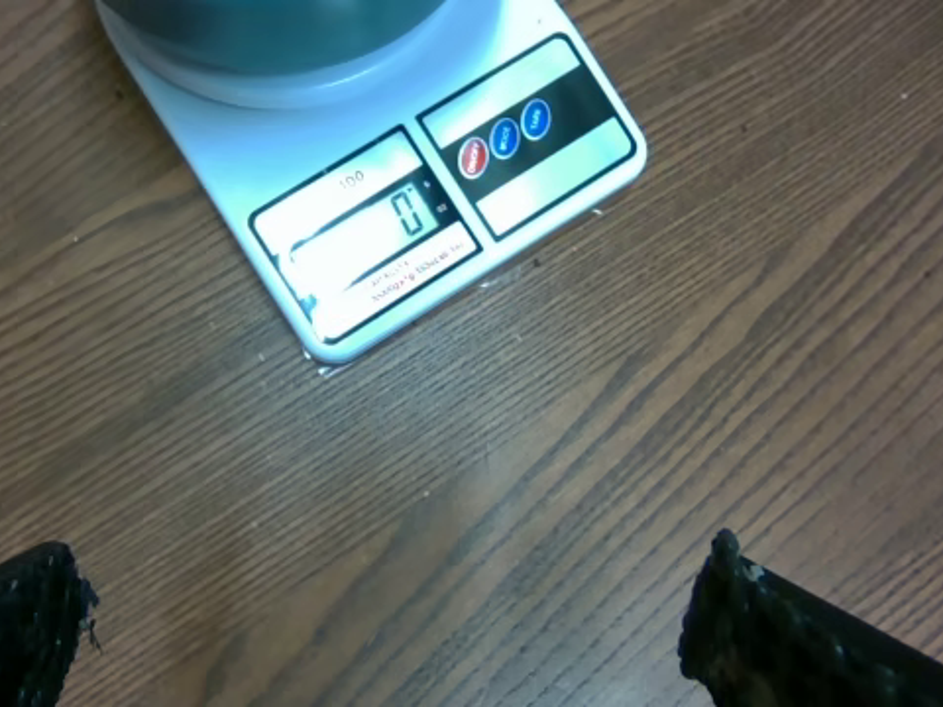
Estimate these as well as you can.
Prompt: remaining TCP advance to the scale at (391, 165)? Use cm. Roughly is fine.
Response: 17cm

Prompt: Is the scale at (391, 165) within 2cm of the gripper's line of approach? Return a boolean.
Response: false

